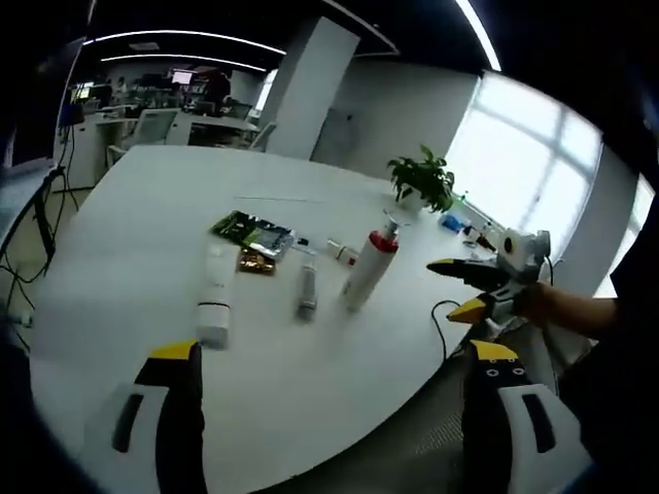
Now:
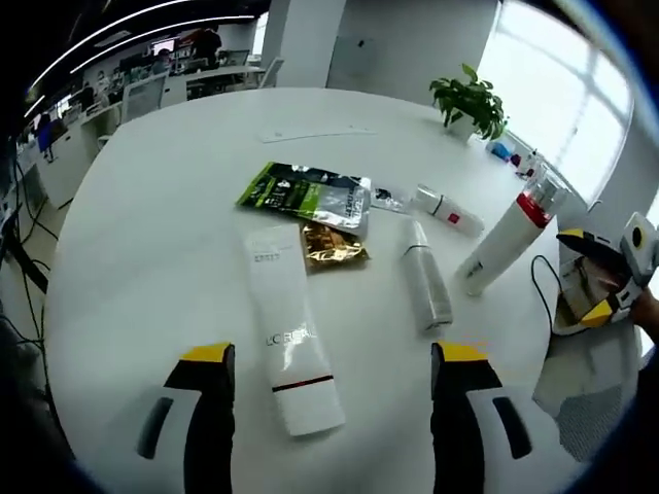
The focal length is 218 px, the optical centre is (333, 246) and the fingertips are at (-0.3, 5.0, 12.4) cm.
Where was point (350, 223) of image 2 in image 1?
[271, 252]
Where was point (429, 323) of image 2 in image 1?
[299, 307]
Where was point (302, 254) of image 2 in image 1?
[236, 261]
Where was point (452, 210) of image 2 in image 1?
[350, 255]
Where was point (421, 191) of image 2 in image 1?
[330, 243]
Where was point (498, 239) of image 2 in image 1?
[359, 264]
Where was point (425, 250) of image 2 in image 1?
[310, 270]
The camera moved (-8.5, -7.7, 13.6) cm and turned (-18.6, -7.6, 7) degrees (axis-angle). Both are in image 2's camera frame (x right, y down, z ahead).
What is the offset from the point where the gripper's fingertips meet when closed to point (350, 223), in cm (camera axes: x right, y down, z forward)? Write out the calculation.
Match in image 1: (271, 252)
Lens distortion: small
Without the rotation = (271, 252) rotated by (18.6, 7.6, -7) degrees = (296, 186)
Shift in x = 296 − 350 = -54 px
Pixels from centre = 296 − 333 = -37 px
Depth = (focal length × move right − pixels from centre × move ahead) ÷ shift = (218 × (-8.5) − (-37) × 13.6) ÷ (-54) = (-1853 − (-503.2)) ÷ (-54) = -1349.8 ÷ (-54) = 25.0 cm
Right of the camera = (x − centre x) × depth ÷ focal length = (350 − 333) × 25.0 ÷ 218 = 1.9 cm
Down from the camera = (y − centre y) × depth ÷ focal length = (223 − 246) × 25.0 ÷ 218 = -2.6 cm
From the fingertips = (right, down, depth) − fingertips = (1.9, -2.6, 25.0) − (-0.3, 5.0, 12.4) = (2.2, -7.6, 12.6) cm
Would closing now pinch that exact spot? no
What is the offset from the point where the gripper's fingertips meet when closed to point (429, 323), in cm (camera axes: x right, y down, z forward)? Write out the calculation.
Match in image 1: (299, 307)
Lens distortion: too large to triangulate
Estimated depth ≈ 16.4 cm
Right of the camera ≈ 8.2 cm
Down from the camera ≈ 6.6 cm
From the fingertips = (right, down, depth) − fingertips = (8.2, 6.6, 16.4) − (-0.3, 5.0, 12.4) = (8.5, 1.6, 4.0) cm
Would closing now pinch that exact spot? no
